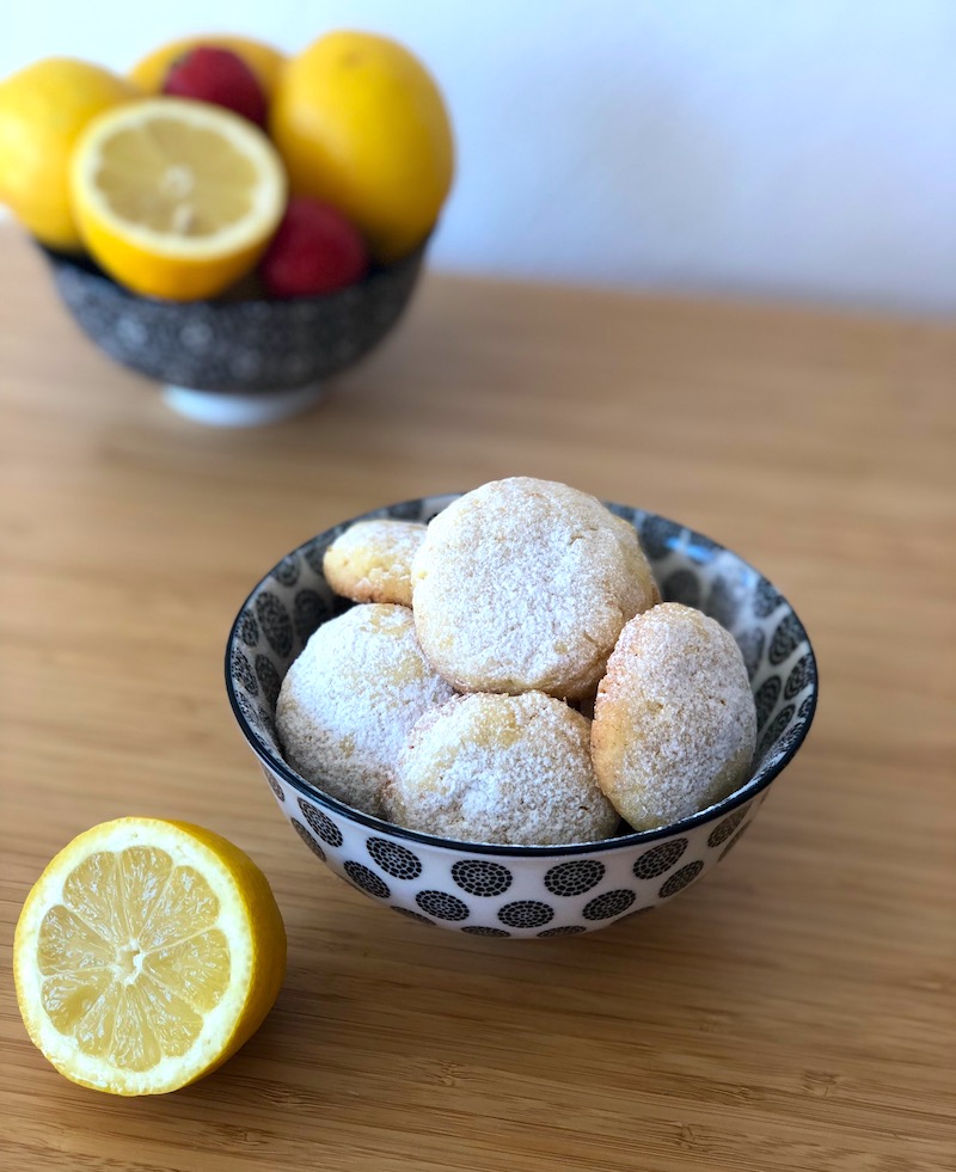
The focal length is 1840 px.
Is the camera closer to the yellow lemon seen at <147, 955> than to the whole lemon seen at <366, 136>? Return JSON.
Answer: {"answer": true}
Is the camera closer to the spot at <313, 433> than to the black and white patterned bowl seen at <527, 872>? Return JSON.
Answer: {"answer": false}
Is the camera closer to the round cookie seen at <527, 589> than to the spot at <500, 343>? Return JSON.
Answer: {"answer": true}
distance camera the spot at <638, 780>
(Unit: inches) Return JSON.
Answer: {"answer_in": 15.0}
depth of the bowl of cookies seen at <518, 706>
(Unit: inches) Return JSON.
Answer: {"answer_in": 15.3}
Along the viewing direction, how far away is the spot at <620, 587> (inches)? Return JSON.
Answer: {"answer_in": 16.0}
